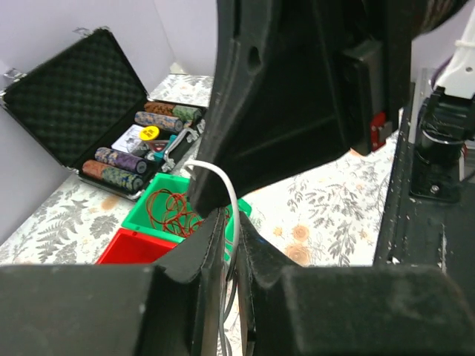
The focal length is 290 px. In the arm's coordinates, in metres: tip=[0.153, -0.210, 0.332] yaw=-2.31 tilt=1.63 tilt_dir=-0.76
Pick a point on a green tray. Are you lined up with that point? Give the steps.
Green tray: pixel (137, 222)
Going straight down, the gripper lands at: (229, 215)
Offset right in the image: about -0.212 m
Offset up in the image: about 0.194 m, after correcting for the viewing angle (in raw pixels, the point is below the landing spot)
Image right, in the arm's axes = (cos(yaw), sin(yaw)) = (cos(-2.31), sin(-2.31)) = (-0.674, -0.739)
Image up, in the arm's axes = (-sin(yaw), cos(yaw)) = (0.739, -0.674)
Move = offset right * image right + offset up * image up = -0.212 * (-0.674, -0.739) + 0.194 * (0.739, -0.674) = (0.286, 0.026) m
Goal = tip + move = (0.153, -0.210) + (0.286, 0.026) = (0.439, -0.184) m
Length of the move = sqrt(0.286^2 + 0.026^2) = 0.287 m
Lined up (within 0.02 m)? 0.287 >= 0.02, so no
